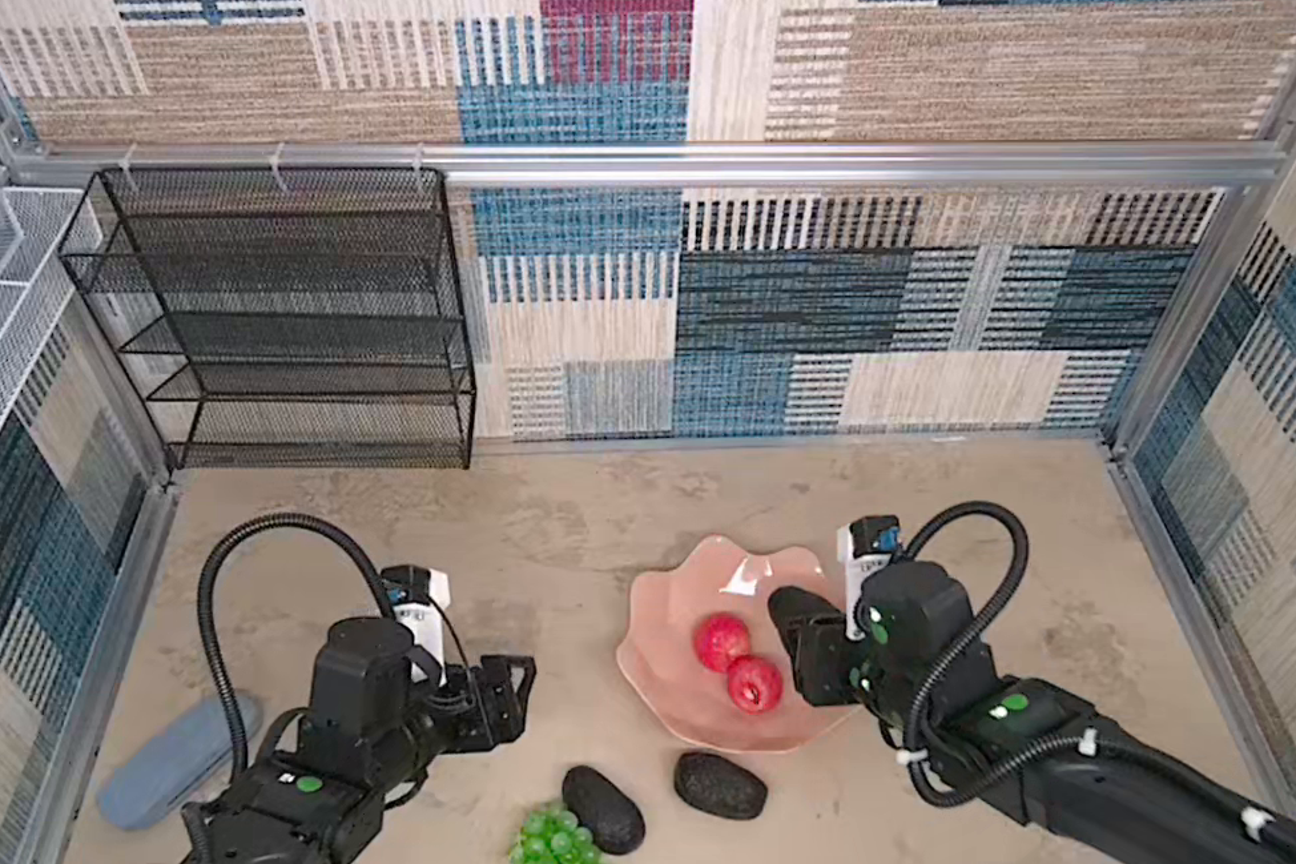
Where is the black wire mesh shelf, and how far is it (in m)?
(244, 312), 1.117 m
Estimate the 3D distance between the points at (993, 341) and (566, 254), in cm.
50.6
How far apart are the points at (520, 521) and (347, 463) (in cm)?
23.9
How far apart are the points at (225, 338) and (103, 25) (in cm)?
34.4
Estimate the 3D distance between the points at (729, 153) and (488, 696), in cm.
57.4
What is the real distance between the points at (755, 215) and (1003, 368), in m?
0.382
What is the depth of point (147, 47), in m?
0.885
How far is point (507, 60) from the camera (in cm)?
90.3
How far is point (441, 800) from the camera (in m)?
0.945
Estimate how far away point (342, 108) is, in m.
0.935
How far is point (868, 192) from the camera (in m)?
1.034
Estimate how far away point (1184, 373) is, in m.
1.161
